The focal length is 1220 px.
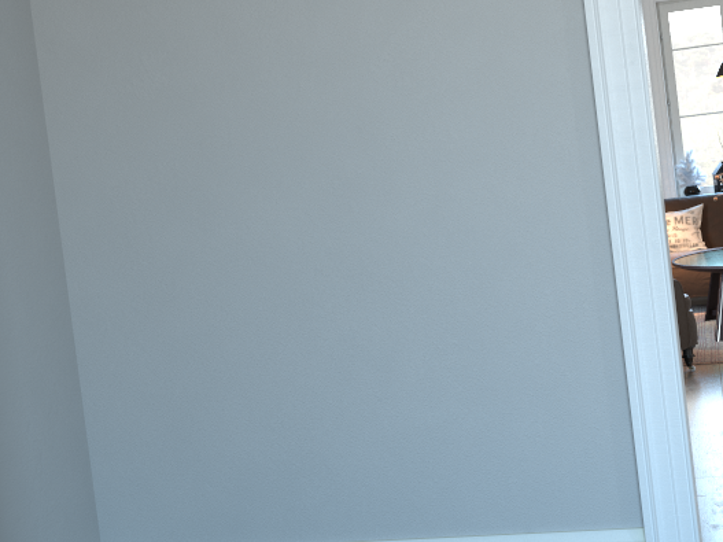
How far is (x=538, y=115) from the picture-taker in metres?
3.08

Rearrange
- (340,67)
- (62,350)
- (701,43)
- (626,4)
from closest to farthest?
(626,4) < (340,67) < (62,350) < (701,43)

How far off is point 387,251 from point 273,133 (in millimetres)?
443

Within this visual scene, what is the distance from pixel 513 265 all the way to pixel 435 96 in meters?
0.48

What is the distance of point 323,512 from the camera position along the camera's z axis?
3.36m

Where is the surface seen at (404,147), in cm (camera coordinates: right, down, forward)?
(11, -32, 318)

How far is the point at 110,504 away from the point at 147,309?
1.88 feet

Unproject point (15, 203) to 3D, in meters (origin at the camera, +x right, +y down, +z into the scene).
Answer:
(-0.91, -0.18, 3.26)

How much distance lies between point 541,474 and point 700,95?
7.37 metres

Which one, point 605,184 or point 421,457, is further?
point 421,457

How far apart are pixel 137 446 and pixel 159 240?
59 cm

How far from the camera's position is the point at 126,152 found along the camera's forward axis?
11.1 feet

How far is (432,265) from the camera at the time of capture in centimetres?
320

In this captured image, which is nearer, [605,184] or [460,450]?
[605,184]

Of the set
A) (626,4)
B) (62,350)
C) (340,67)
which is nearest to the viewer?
(626,4)

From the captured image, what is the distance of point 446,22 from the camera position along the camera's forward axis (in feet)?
10.2

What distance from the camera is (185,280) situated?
339cm

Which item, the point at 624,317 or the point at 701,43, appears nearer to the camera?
the point at 624,317

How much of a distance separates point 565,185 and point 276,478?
1.13 metres

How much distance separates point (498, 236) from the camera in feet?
10.3

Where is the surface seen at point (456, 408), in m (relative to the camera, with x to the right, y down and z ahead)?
(0.25, 0.36, 3.22)

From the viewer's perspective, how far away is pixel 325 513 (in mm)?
3355

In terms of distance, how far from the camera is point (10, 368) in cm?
318
